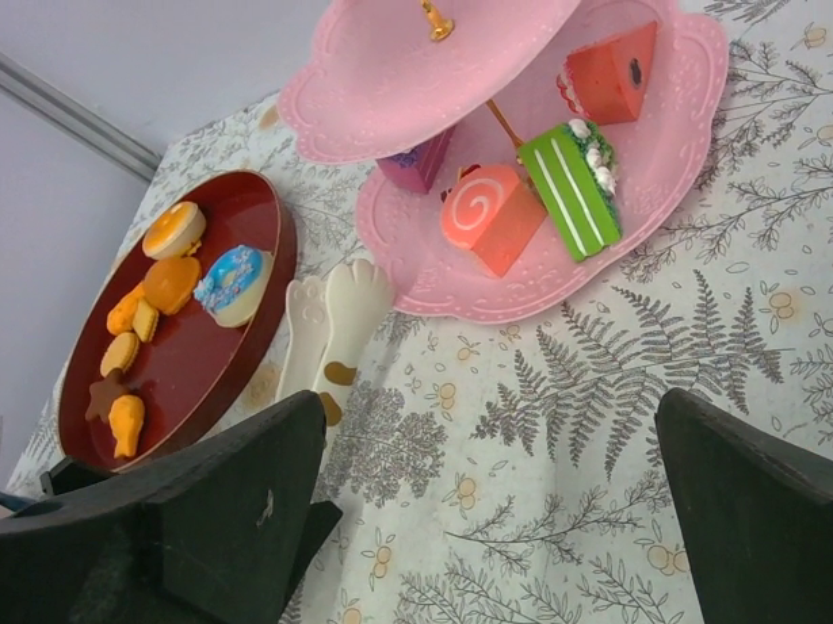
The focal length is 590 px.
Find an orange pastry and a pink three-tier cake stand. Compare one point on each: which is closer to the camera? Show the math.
Orange pastry: pixel (174, 274), depth ≈ 55.4 cm
Pink three-tier cake stand: pixel (393, 81), depth ≈ 31.5 cm
Compare the depths: 31.5 < 55.4
Answer: pink three-tier cake stand
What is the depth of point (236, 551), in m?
0.099
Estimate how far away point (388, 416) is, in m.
0.359
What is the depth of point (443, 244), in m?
0.395
